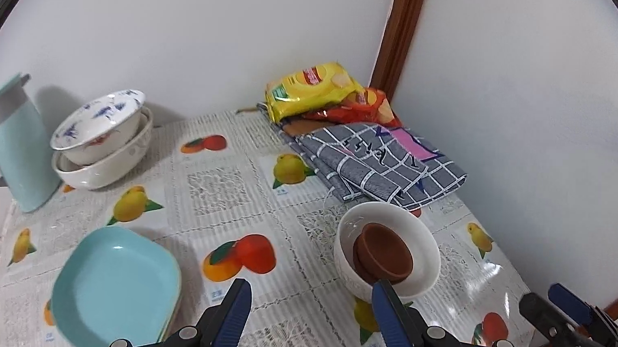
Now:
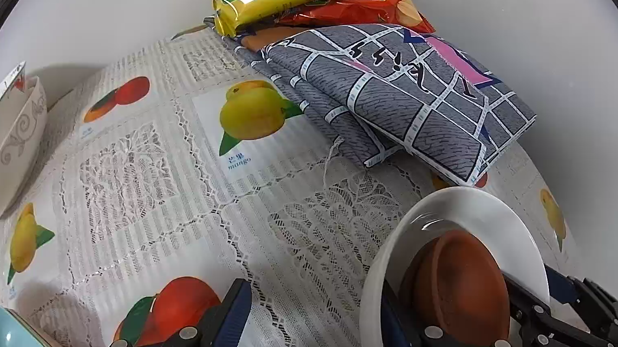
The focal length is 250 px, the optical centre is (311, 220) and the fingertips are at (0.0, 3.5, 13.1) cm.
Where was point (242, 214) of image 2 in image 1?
[284, 214]
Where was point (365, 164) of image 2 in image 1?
[343, 199]
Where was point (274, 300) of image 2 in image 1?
[296, 248]
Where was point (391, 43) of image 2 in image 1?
[367, 137]
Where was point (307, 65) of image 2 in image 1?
[320, 150]
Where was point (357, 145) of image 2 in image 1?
[340, 190]
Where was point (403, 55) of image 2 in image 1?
[373, 144]
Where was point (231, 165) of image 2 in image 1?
[278, 193]
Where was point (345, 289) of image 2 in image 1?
[329, 250]
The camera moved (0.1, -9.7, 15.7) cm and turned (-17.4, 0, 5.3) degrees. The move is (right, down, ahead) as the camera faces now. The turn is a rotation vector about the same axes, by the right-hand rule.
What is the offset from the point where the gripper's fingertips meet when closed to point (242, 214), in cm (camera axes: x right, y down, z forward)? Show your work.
In image 1: (284, 214)
Lens distortion: small
With the camera's turn undone = (284, 214) rotated by (17.4, 0, -5.3) degrees = (278, 138)
Disparity in y = 138 - 214 = -76 px
Pixels from centre = 138 - 220 = -82 px
Depth = (focal length * move down - pixels from centre * move ahead) / disparity = (250 * (-9.7) - (-82) * 15.7) / (-76) = (-2425 - (-1287.4)) / (-76) = -1137.6 / (-76) = 15.0 cm
Right of the camera = (x - centre x) * depth / focal length = (242 - 311) * 15.0 / 250 = -4.1 cm
Down from the camera = (y - centre y) * depth / focal length = (214 - 220) * 15.0 / 250 = -0.4 cm
From the fingertips = (right, down, depth) - fingertips = (-4.1, -0.4, 15.0) - (0.0, 3.5, 13.1) = (-4.1, -3.9, 1.9) cm
Between the fingers? no
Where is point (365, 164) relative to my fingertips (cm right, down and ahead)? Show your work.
In image 1: (343, 199)
Lens distortion: small
With the camera's turn undone = (343, 199) rotated by (17.4, 0, -5.3) degrees = (340, 115)
Disparity in y = 115 - 164 = -49 px
Pixels from centre = 115 - 220 = -105 px
Depth = (focal length * move down - pixels from centre * move ahead) / disparity = (250 * (-9.7) - (-105) * 15.7) / (-49) = (-2425 - (-1648.5)) / (-49) = -776.5 / (-49) = 15.8 cm
Right of the camera = (x - centre x) * depth / focal length = (365 - 311) * 15.8 / 250 = 3.4 cm
Down from the camera = (y - centre y) * depth / focal length = (164 - 220) * 15.8 / 250 = -3.5 cm
From the fingertips = (right, down, depth) - fingertips = (3.4, -3.5, 15.8) - (0.0, 3.5, 13.1) = (3.4, -7.0, 2.7) cm
Between the fingers? no
